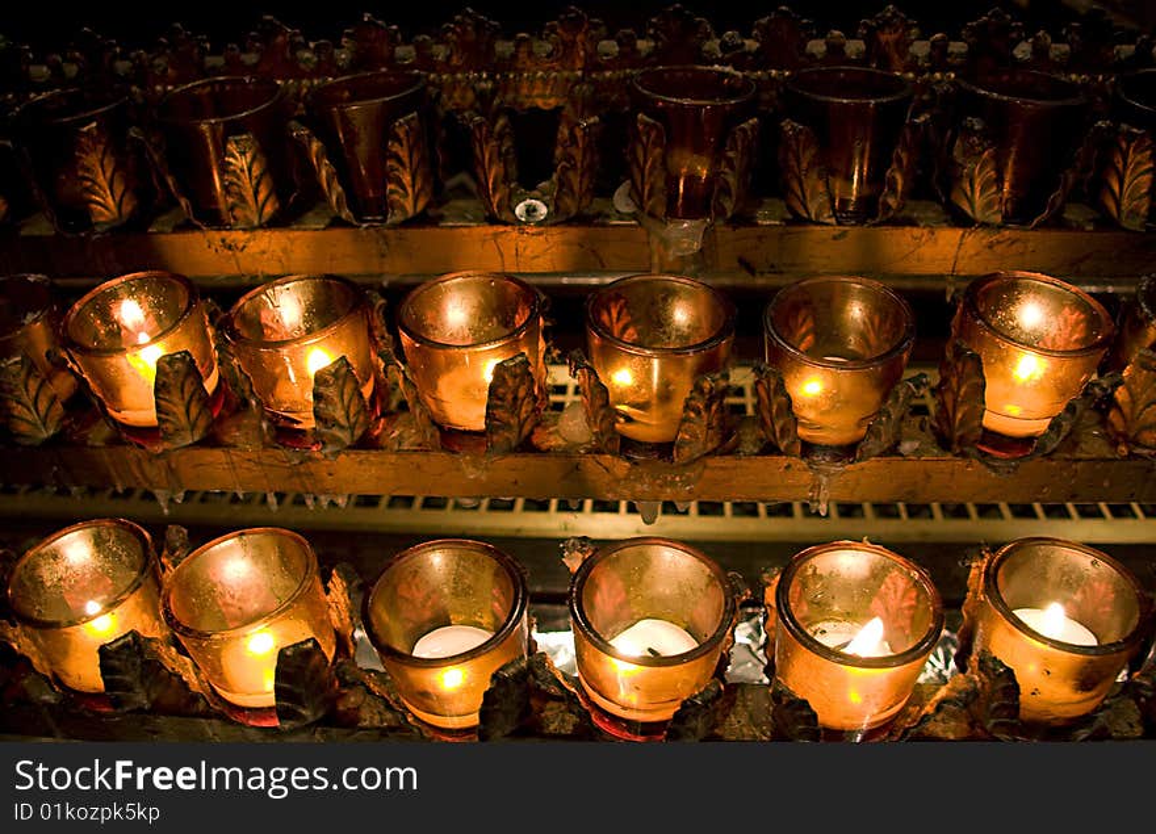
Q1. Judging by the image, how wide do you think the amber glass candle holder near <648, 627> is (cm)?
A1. 5.7 centimetres

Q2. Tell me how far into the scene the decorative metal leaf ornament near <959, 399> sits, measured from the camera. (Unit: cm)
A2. 43.6 centimetres

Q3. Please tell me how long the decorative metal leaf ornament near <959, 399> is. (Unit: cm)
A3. 3.8 centimetres

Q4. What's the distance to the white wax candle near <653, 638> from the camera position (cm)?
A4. 47.8 centimetres

